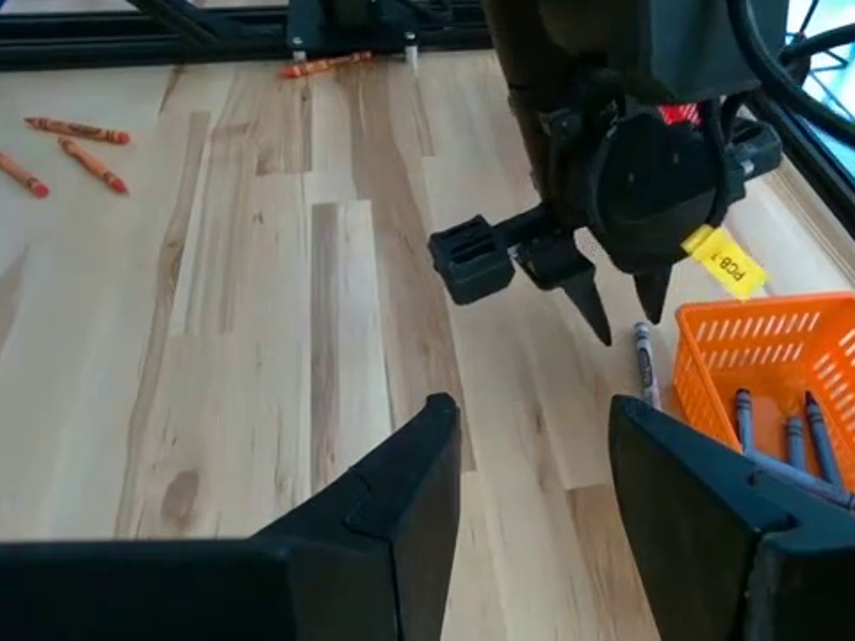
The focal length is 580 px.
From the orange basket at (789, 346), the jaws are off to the left as seen in the photo.
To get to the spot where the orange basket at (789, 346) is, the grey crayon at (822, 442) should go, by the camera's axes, 5mm left, 53mm up and 26mm forward.
